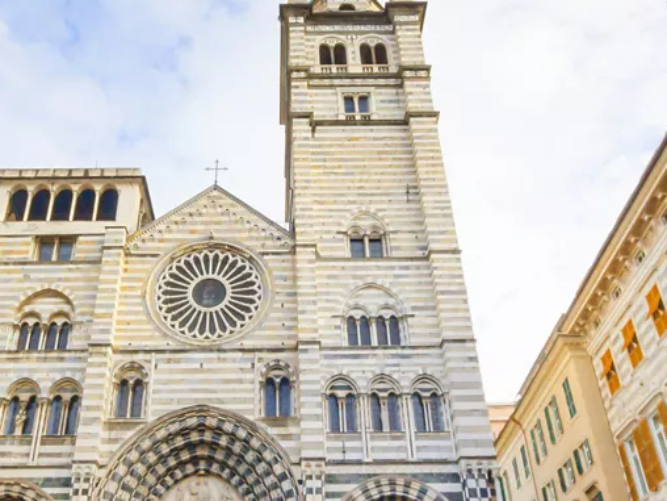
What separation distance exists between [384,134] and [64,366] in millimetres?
14272

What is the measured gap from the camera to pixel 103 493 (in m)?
22.1

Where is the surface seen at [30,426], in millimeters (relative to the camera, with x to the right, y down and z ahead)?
(-9260, 5376, 23519)

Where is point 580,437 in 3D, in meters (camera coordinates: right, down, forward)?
(7.31, 5.59, 24.39)

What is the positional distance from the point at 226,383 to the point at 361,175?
9.38 meters

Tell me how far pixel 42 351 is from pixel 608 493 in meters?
17.3

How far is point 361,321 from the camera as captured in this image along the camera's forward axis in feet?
85.2

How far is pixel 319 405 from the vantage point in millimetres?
23688

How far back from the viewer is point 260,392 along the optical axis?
961 inches

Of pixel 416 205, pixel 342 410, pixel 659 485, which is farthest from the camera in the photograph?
pixel 416 205

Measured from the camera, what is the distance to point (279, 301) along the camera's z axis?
86.5 feet

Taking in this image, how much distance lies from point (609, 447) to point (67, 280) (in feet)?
57.9

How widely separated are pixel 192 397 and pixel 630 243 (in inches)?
516

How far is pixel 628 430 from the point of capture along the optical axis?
859 inches

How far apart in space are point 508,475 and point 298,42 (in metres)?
20.5

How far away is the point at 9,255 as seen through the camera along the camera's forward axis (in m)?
26.7

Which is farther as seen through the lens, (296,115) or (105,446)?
(296,115)

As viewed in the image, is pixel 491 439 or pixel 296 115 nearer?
pixel 491 439

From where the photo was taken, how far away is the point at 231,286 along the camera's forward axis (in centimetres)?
2698

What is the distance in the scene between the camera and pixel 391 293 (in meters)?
26.4

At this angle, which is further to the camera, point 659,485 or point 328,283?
point 328,283

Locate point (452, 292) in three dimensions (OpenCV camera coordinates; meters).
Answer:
(3.74, 1.37, 26.03)

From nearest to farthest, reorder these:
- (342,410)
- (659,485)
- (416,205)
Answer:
(659,485)
(342,410)
(416,205)
